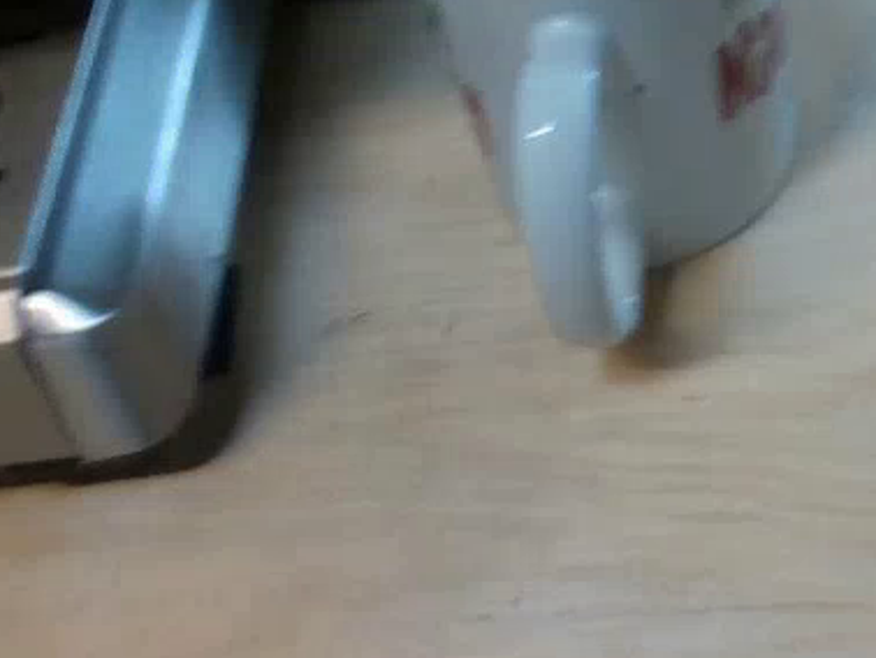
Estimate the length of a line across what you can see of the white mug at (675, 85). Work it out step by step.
Actual span ~ 7.9 cm
Endpoints: (471, 110), (794, 72)
Apparent span = sqrt((794 - 471)**2 + (110 - 72)**2) = 325 px
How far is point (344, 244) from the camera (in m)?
0.380
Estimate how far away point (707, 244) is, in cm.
35.5
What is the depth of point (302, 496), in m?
0.339
